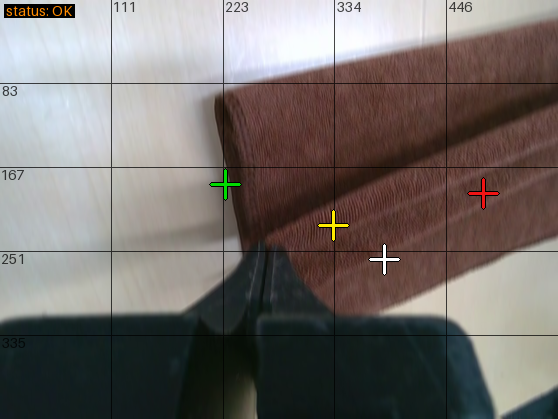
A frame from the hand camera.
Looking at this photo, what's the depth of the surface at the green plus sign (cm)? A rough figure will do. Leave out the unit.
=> 18
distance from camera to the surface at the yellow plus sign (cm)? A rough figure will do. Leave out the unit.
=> 16
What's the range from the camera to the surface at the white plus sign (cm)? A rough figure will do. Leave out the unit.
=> 20
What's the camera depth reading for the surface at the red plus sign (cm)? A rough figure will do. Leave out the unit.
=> 20
